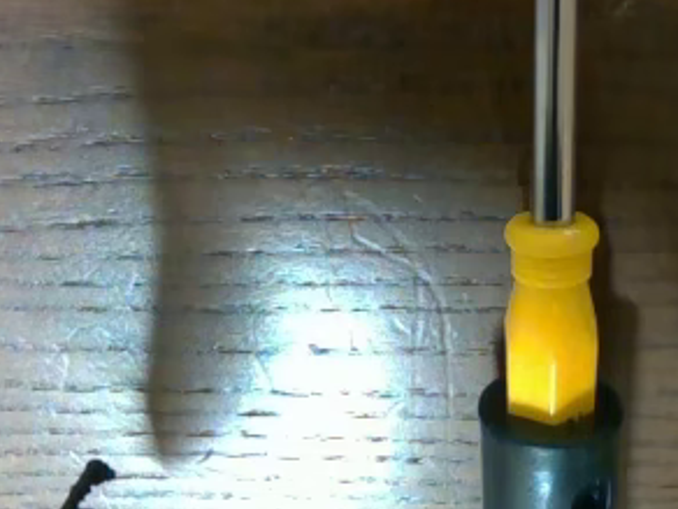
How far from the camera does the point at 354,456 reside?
108 millimetres

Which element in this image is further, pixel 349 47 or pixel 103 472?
pixel 103 472

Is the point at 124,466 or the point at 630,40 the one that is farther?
the point at 124,466

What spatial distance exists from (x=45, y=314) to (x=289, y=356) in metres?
0.032

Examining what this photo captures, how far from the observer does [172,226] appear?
0.322 feet

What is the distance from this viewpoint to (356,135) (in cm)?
9.0

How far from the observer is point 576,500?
0.282ft

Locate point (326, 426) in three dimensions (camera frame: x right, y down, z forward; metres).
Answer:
(-0.001, 0.024, 0.107)

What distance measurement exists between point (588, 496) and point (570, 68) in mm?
50

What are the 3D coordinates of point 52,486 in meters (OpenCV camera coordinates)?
(-0.041, 0.034, 0.118)

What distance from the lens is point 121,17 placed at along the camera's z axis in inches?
3.50

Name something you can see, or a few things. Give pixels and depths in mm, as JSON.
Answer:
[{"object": "yellow collar", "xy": [551, 324], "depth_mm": 82}, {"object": "screwdriver", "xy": [546, 489], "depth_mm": 85}]

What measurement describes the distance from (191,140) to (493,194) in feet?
0.118

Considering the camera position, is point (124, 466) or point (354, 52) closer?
point (354, 52)

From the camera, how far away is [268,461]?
4.36 inches

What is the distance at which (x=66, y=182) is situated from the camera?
0.098 m

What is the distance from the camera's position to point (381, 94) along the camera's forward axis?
0.288ft
